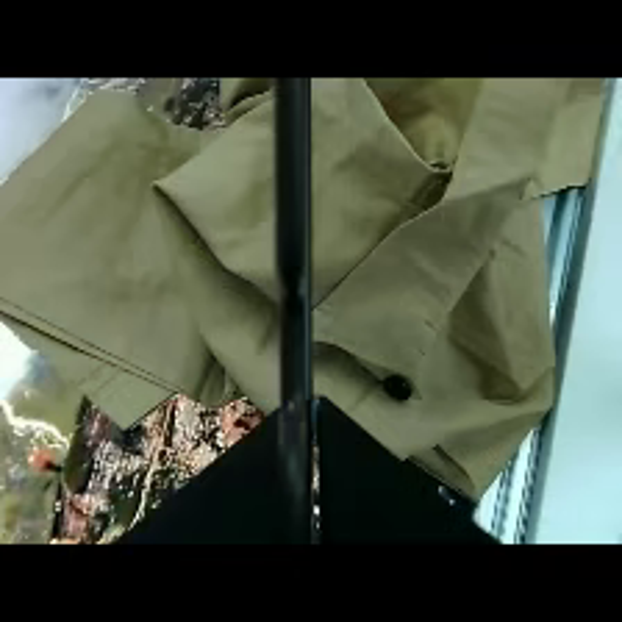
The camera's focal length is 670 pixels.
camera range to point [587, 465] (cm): 47.6
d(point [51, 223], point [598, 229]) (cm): 41.6
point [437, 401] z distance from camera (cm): 44.1
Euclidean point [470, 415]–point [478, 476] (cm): 4.3
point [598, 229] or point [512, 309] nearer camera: point [512, 309]
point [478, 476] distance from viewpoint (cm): 45.4
